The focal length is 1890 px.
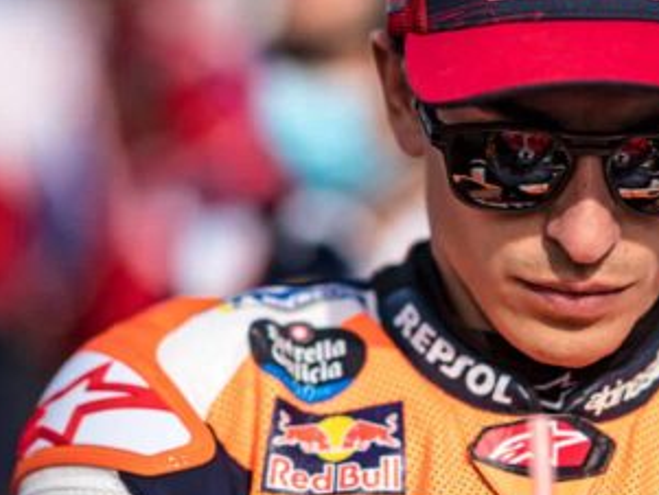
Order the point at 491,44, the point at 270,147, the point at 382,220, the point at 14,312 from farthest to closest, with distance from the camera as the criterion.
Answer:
the point at 14,312 > the point at 270,147 > the point at 382,220 > the point at 491,44

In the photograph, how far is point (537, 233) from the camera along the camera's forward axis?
185 cm

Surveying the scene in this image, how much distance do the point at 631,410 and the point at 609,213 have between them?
23cm

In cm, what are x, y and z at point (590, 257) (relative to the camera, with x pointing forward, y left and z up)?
(182, -25, -1)

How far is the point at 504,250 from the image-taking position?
1881 millimetres

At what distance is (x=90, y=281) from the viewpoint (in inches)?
213

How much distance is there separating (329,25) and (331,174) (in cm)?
34

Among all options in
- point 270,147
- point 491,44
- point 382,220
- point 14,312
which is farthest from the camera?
point 14,312

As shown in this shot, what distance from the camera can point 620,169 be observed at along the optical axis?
1.81 metres

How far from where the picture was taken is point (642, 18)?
177 centimetres

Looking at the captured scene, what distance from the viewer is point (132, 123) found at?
6668 mm

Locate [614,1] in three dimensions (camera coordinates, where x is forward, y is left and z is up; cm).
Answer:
(177, -27, 23)

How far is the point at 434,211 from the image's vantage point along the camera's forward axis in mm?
2008

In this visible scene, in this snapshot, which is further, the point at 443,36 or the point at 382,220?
the point at 382,220

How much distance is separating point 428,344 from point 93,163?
682 cm

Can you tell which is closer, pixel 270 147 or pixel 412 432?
pixel 412 432

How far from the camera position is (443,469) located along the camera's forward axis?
1.89m

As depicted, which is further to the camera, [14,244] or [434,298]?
[14,244]

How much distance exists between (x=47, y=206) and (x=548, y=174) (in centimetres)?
661

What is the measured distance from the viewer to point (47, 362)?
7272 mm

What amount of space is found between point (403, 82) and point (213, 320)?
1.06 ft

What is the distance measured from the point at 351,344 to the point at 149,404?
231 millimetres

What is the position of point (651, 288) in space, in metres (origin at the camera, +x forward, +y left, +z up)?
(1.91, -0.33, -0.04)
